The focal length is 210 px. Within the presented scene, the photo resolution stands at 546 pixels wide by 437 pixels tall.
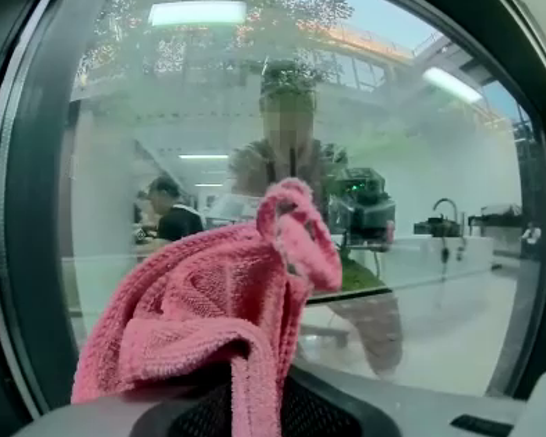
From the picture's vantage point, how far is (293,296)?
0.090 m

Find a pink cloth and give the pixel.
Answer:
(214, 312)

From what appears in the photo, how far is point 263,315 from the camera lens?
0.281ft

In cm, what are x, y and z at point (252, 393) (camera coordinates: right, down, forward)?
(-0.7, 6.6, 6.2)

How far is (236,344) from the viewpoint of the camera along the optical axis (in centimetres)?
7.2

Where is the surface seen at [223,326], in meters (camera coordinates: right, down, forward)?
(-0.019, 0.041, 0.071)

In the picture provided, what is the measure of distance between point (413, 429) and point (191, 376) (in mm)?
77

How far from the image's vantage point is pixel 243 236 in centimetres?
9.5

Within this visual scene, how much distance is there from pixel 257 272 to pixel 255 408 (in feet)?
0.189

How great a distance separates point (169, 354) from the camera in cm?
5.9

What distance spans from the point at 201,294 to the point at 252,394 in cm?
4.8

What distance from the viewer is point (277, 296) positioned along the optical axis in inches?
3.45

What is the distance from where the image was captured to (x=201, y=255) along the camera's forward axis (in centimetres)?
9.0

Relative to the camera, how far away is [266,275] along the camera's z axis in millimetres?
91
